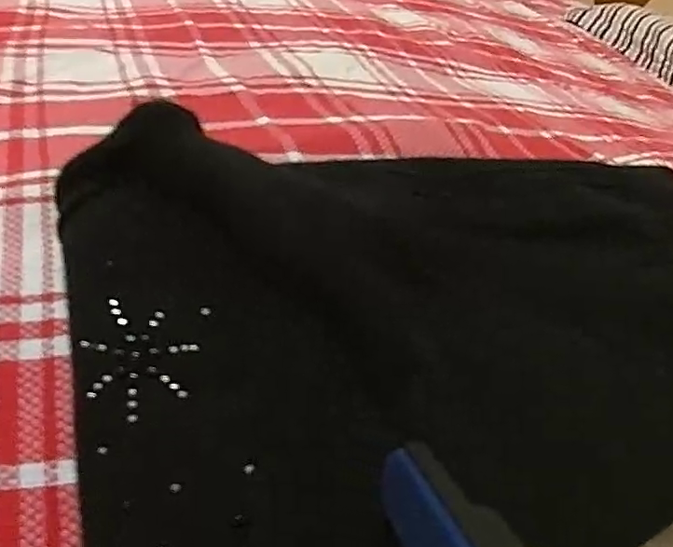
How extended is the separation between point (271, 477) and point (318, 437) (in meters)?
0.01

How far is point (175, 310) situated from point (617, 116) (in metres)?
0.47

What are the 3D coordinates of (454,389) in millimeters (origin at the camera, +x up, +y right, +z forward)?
(-30, 32, 147)

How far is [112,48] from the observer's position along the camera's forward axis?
1.028 ft

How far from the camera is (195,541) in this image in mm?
110

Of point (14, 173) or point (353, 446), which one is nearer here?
point (353, 446)

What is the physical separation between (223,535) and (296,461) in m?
0.02

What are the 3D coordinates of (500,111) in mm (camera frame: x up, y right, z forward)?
(110, 120, 379)

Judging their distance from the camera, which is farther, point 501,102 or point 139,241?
point 501,102

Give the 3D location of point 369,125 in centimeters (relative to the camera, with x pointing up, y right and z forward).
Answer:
(7.6, 1.9, 28.9)

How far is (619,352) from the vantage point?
176 millimetres

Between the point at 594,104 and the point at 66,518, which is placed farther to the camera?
the point at 594,104

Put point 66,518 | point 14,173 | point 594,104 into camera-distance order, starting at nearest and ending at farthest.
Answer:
1. point 66,518
2. point 14,173
3. point 594,104

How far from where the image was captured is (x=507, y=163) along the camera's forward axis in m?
0.22

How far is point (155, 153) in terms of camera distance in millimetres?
152

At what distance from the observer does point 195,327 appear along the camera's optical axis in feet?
0.45

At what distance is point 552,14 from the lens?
0.87 metres

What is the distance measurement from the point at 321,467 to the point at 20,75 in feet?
0.86

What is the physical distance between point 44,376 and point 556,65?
596 millimetres

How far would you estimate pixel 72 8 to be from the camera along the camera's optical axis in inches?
14.33

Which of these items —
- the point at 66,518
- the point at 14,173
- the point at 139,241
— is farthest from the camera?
the point at 14,173

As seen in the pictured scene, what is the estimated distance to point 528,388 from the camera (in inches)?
6.14

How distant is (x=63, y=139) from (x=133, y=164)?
98 mm
